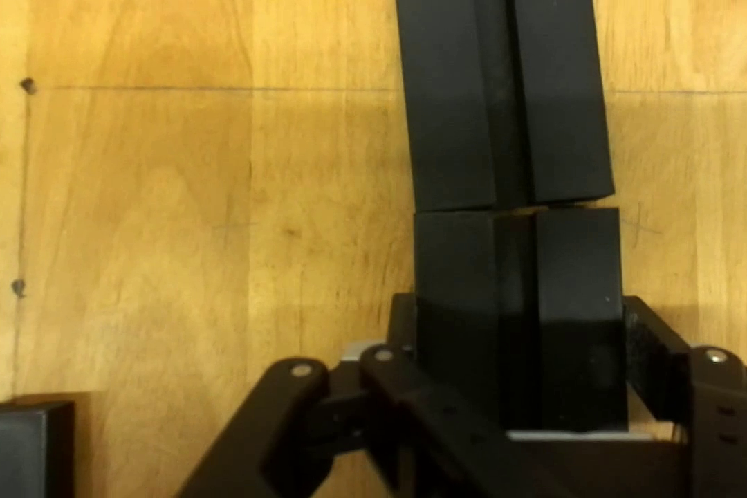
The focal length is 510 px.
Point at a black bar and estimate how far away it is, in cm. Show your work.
Pixel: (579, 237)
Edge pixels: (540, 321), (621, 318)
Apparent size = √((621 − 540)² + (321 − 318)²) = 81 px
Physical size ≈ 2.4 cm
Distance = focal length × physical size / apparent size = 510 × 2.4 / 81 = 15.1 cm
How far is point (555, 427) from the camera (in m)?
0.151
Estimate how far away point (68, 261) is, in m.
0.170
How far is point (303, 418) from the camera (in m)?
0.101
